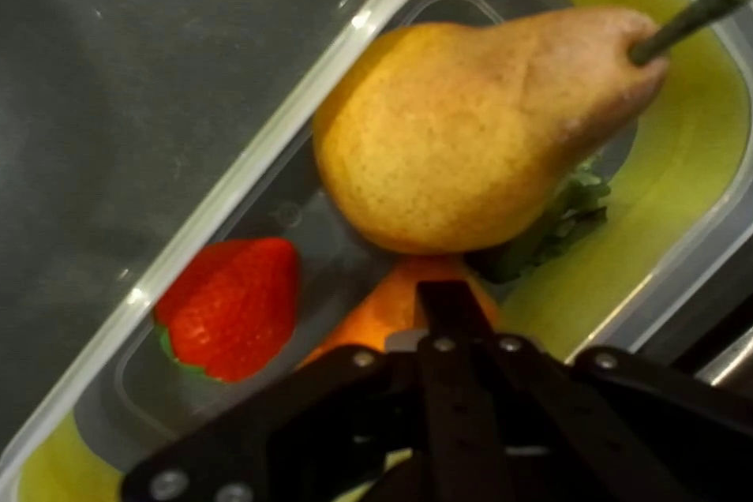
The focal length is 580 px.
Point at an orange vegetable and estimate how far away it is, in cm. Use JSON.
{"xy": [382, 315], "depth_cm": 18.1}
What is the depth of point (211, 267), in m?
0.167
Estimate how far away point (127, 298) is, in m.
0.205
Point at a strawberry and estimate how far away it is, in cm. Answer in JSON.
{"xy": [224, 311], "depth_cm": 16.1}
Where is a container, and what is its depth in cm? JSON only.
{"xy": [701, 165], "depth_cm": 17.2}
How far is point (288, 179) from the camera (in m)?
0.199
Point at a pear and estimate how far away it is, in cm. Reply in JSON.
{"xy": [470, 110], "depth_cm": 12.9}
